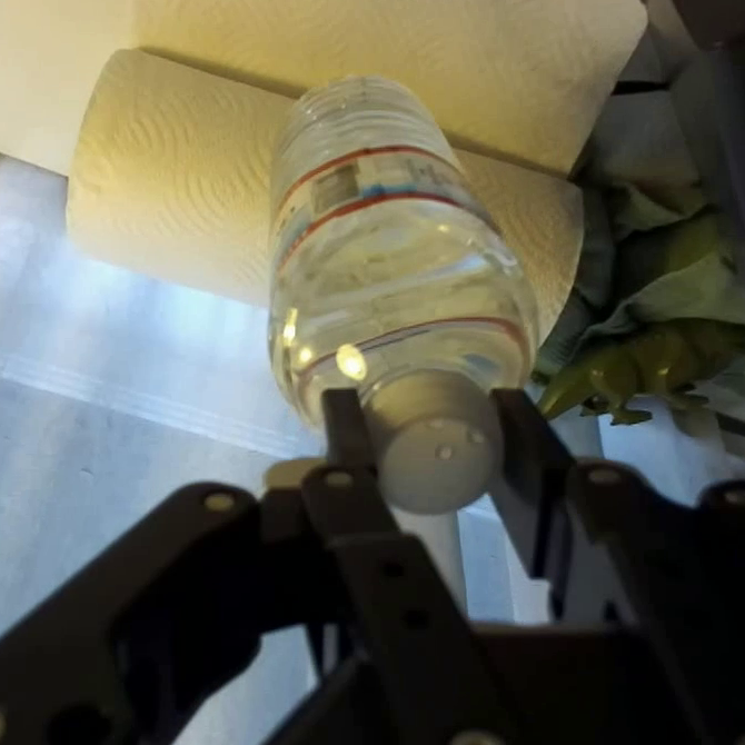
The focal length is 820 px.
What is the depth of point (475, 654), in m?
0.08
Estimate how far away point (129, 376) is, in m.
0.52
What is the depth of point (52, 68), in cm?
50.8
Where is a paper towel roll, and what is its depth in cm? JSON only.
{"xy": [499, 26], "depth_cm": 45.3}
